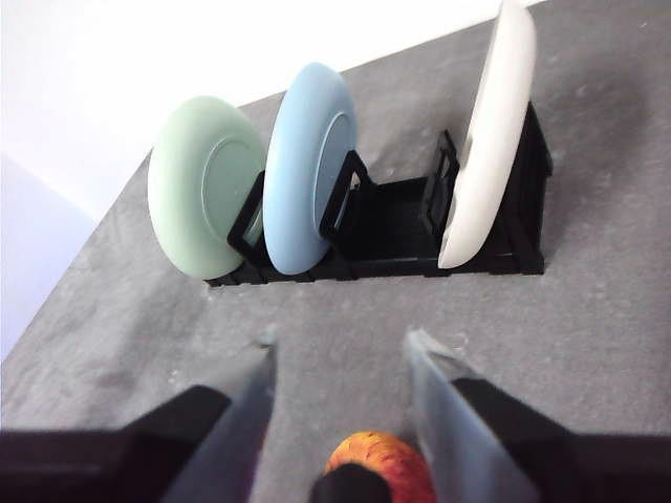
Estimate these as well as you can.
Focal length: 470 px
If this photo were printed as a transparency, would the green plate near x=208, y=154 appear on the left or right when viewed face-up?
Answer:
Left
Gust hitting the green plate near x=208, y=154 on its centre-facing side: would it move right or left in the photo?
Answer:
Left
